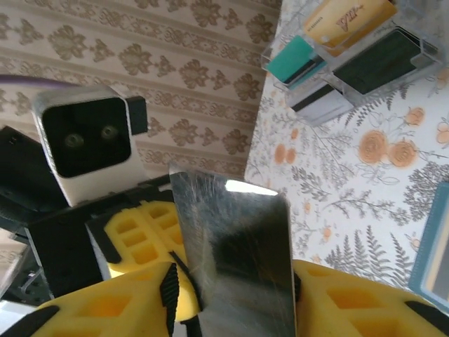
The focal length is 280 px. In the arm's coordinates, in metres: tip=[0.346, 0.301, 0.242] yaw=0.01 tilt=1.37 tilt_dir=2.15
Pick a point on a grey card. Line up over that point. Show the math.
Grey card: pixel (235, 239)
Where the gripper would land: right of the image
Offset right in the image ≈ 0.021 m (measured parallel to the ground, though from here the point appears left of the landing spot)
Offset up in the image ≈ 0.005 m
Image right, in the arm's axes = (cos(yaw), sin(yaw)) = (cos(0.01), sin(0.01)) = (1.000, 0.010)
Image up, in the arm's axes = (-sin(yaw), cos(yaw)) = (-0.010, 1.000)
Move = offset right · image right + offset up · image up = 0.021 · (1.000, 0.010) + 0.005 · (-0.010, 1.000) = (0.021, 0.005) m
Target = tip + move = (0.346, 0.301) + (0.021, 0.005) = (0.367, 0.306) m
Distance to move = √(0.021² + 0.005²) = 0.022 m
Already lined up (within 0.02 m)? 0.022 ≥ 0.02, so no
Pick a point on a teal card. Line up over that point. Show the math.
Teal card: pixel (292, 60)
Where the gripper would land: right of the image
Offset right in the image ≈ -0.109 m
Offset up in the image ≈ 0.299 m
Image right, in the arm's axes = (cos(yaw), sin(yaw)) = (cos(0.01), sin(0.01)) = (1.000, 0.010)
Image up, in the arm's axes = (-sin(yaw), cos(yaw)) = (-0.010, 1.000)
Move = offset right · image right + offset up · image up = -0.109 · (1.000, 0.010) + 0.299 · (-0.010, 1.000) = (-0.112, 0.298) m
Target = tip + move = (0.346, 0.301) + (-0.112, 0.298) = (0.234, 0.599) m
Distance to move = √((-0.112)² + 0.298²) = 0.318 m
Already lined up (within 0.02 m)? 0.318 ≥ 0.02, so no
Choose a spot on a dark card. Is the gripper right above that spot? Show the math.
Dark card: pixel (383, 60)
Where the gripper would land: right of the image
Offset right in the image ≈ -0.024 m
Offset up in the image ≈ 0.217 m
Image right, in the arm's axes = (cos(yaw), sin(yaw)) = (cos(0.01), sin(0.01)) = (1.000, 0.010)
Image up, in the arm's axes = (-sin(yaw), cos(yaw)) = (-0.010, 1.000)
Move = offset right · image right + offset up · image up = -0.024 · (1.000, 0.010) + 0.217 · (-0.010, 1.000) = (-0.026, 0.217) m
Target = tip + move = (0.346, 0.301) + (-0.026, 0.217) = (0.320, 0.518) m
Distance to move = √((-0.026)² + 0.217²) = 0.219 m
Lined up (within 0.02 m)? 0.219 ≥ 0.02, so no
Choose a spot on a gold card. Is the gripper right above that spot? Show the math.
Gold card: pixel (347, 20)
Where the gripper would land: right of the image
Offset right in the image ≈ -0.020 m
Offset up in the image ≈ 0.261 m
Image right, in the arm's axes = (cos(yaw), sin(yaw)) = (cos(0.01), sin(0.01)) = (1.000, 0.010)
Image up, in the arm's axes = (-sin(yaw), cos(yaw)) = (-0.010, 1.000)
Move = offset right · image right + offset up · image up = -0.020 · (1.000, 0.010) + 0.261 · (-0.010, 1.000) = (-0.023, 0.261) m
Target = tip + move = (0.346, 0.301) + (-0.023, 0.261) = (0.323, 0.562) m
Distance to move = √((-0.023)² + 0.261²) = 0.262 m
Lined up (within 0.02 m)? 0.262 ≥ 0.02, so no
